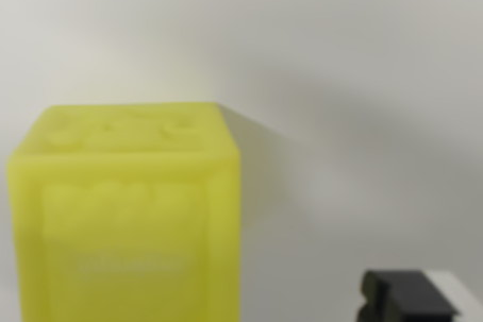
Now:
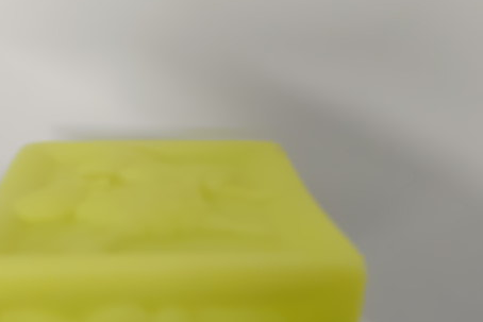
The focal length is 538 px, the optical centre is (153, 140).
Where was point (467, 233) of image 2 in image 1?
[378, 187]
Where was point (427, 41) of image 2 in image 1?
[335, 39]
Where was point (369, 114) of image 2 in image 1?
[295, 96]
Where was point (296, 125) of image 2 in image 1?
[239, 106]
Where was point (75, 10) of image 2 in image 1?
[66, 22]
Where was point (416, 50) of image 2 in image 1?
[328, 46]
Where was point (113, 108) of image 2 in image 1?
[97, 96]
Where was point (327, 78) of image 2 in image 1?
[261, 69]
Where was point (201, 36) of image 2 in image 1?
[163, 39]
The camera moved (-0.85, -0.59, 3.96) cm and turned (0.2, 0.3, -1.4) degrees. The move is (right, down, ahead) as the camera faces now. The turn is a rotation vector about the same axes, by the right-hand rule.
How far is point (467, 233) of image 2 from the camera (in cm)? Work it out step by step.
Match in image 1: (378, 187)
Lens distortion: small
Corrected for the turn = (378, 187) rotated by (-0.2, -0.3, 1.4) degrees = (374, 194)
Disparity in x = 374 - 467 = -93 px
Pixels from centre = 374 - 153 = 221 px
Depth = (focal length * move right - pixels from centre * move ahead) / disparity = (538 * (-0.85) - 221 * 3.96) / (-93) = (-457.3 - 875.16) / (-93) = -1332.46 / (-93) = 14.3 cm
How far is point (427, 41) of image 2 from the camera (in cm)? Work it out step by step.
Match in image 1: (335, 39)
Lens distortion: small
Corrected for the turn = (335, 39) rotated by (-0.2, -0.3, 1.4) degrees = (334, 46)
Disparity in x = 334 - 427 = -93 px
Pixels from centre = 334 - 153 = 181 px
Depth = (focal length * move right - pixels from centre * move ahead) / disparity = (538 * (-0.85) - 181 * 3.96) / (-93) = (-457.3 - 716.76) / (-93) = -1174.06 / (-93) = 12.6 cm
